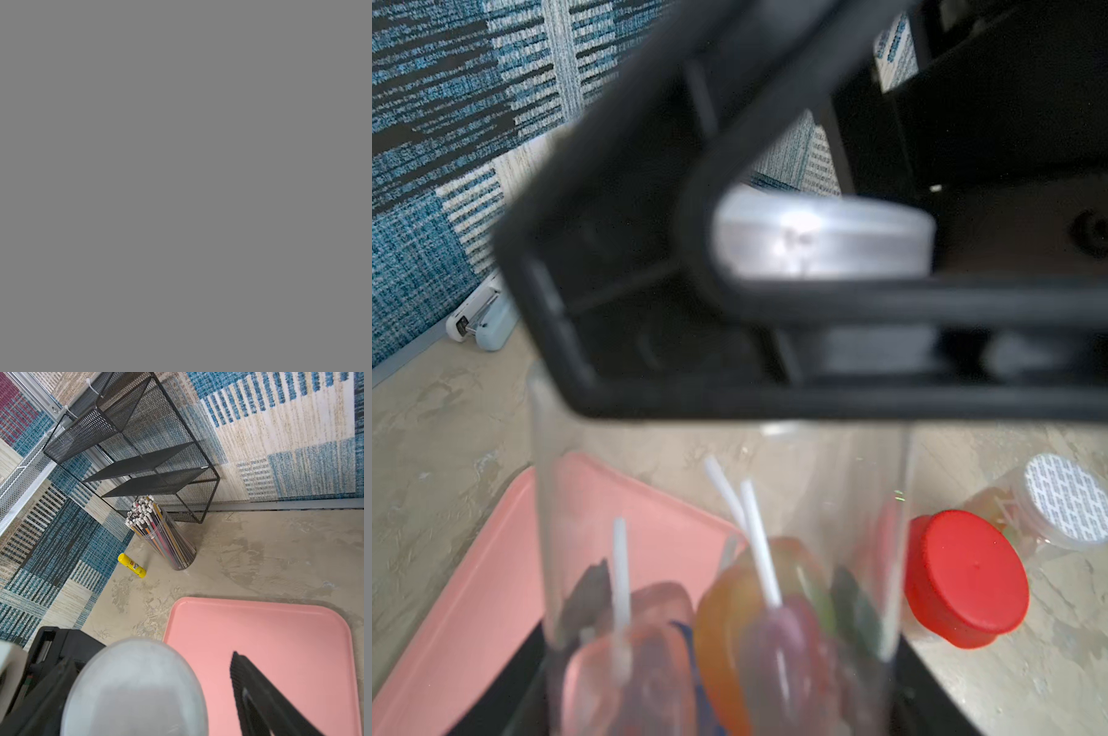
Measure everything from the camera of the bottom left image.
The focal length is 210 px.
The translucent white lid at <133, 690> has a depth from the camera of 82mm.
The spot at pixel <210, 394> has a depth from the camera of 390mm.
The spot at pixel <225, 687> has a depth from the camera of 361mm.
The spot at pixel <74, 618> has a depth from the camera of 706mm.
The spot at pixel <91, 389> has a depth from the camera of 414mm.
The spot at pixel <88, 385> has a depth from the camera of 405mm.
